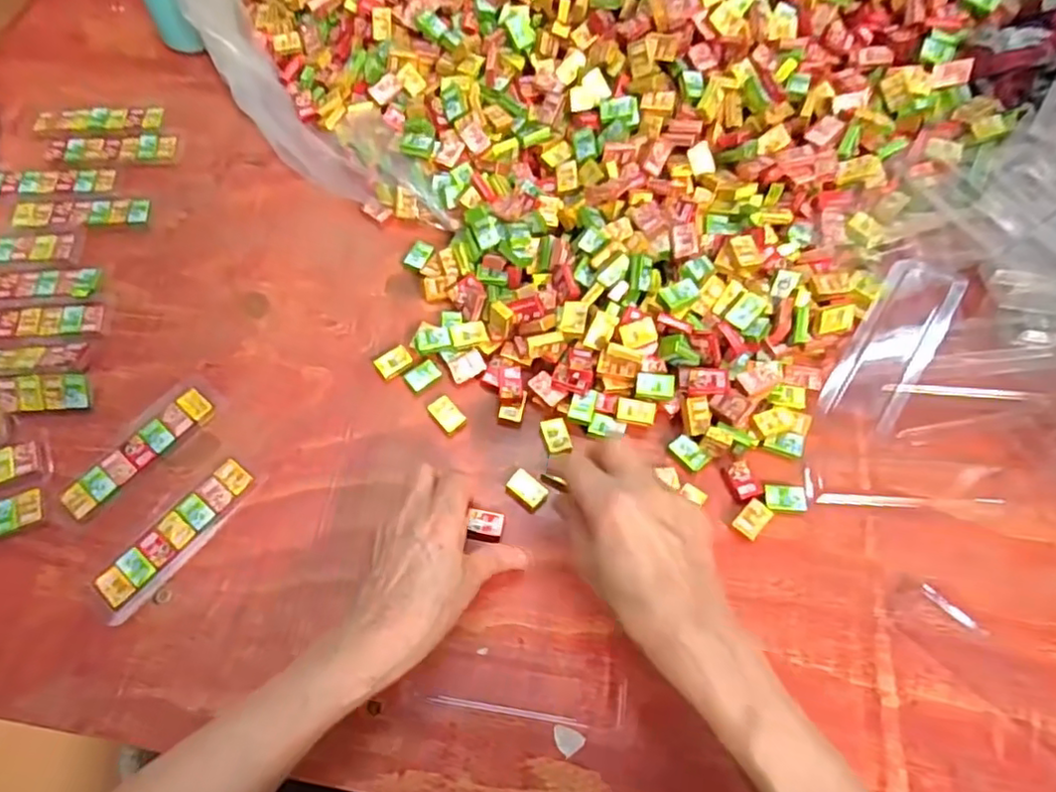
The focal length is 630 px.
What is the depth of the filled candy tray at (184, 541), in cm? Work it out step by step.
Edges: (106, 604), (248, 470)
Physical size: about 13.1 cm
Size in pixels = sqrt((248 - 106)^2 + (604 - 470)^2) = 195 px
Depth = focal length * physical size / size in pixels = 630 * 13.1 / 195 = 42.3 cm
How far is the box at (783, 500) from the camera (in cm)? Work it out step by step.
Edges: (763, 497), (807, 500)
Physical size: about 2.9 cm
Size in pixels = sqrt((807 - 763)^2 + (500 - 497)^2) = 44 px
Depth = focal length * physical size / size in pixels = 630 * 2.9 / 44 = 41.5 cm
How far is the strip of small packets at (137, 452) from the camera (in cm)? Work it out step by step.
Edges: (64, 508), (206, 395)
Physical size: about 13.0 cm
Size in pixels = sqrt((206 - 64)^2 + (508 - 395)^2) = 181 px
Depth = focal length * physical size / size in pixels = 630 * 13.0 / 181 = 45.2 cm
